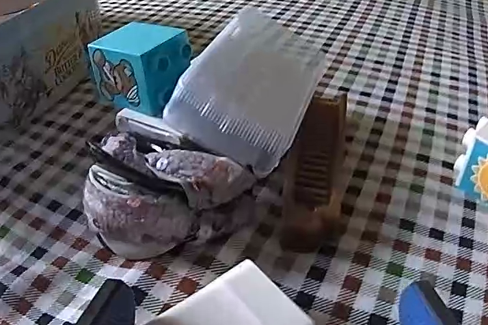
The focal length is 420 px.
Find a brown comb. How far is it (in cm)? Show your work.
Position in the image: (312, 167)
Opposite edges: (284, 169), (339, 173)
Size in the image = √((339 − 284)² + (173 − 169)²) = 55 px
True size ≈ 2.3 cm
Distance from the camera = focal length × true size ÷ size in the image = 420 × 2.3 ÷ 55 = 17.6 cm
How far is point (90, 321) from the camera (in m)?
0.087
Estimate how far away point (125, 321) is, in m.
0.103
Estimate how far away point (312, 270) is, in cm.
15.4
